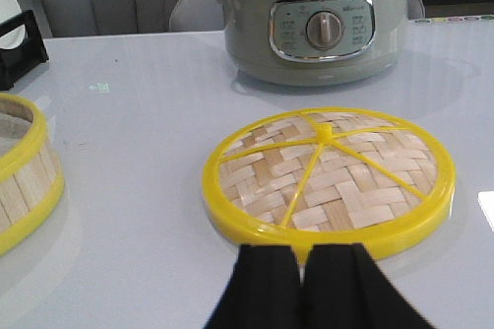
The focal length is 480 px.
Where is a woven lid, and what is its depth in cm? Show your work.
Pixel: (305, 178)
Edges: (204, 190), (454, 177)
Size in the image = sqrt((454 - 204)^2 + (190 - 177)^2) = 250 px
Actual size ≈ 20.6 cm
Depth = focal length * actual size / size in the image = 480 * 20.6 / 250 = 39.6 cm
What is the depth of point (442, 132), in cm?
50.5
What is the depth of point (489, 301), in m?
0.31
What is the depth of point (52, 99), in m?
0.63
